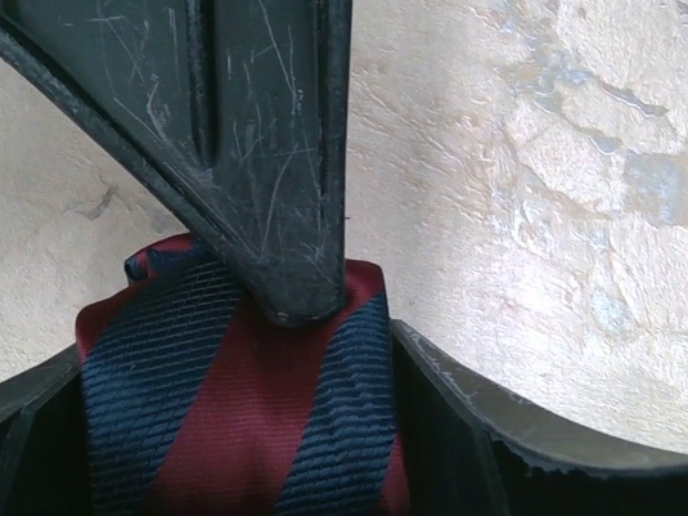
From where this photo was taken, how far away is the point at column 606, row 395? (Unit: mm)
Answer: 159 mm
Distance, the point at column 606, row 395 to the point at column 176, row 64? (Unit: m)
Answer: 0.140 m
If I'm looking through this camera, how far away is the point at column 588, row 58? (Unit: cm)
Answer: 19.1 cm
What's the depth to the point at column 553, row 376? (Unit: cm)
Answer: 15.9 cm
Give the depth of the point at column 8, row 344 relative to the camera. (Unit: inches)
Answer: 5.7 in
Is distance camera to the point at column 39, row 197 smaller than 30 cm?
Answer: yes
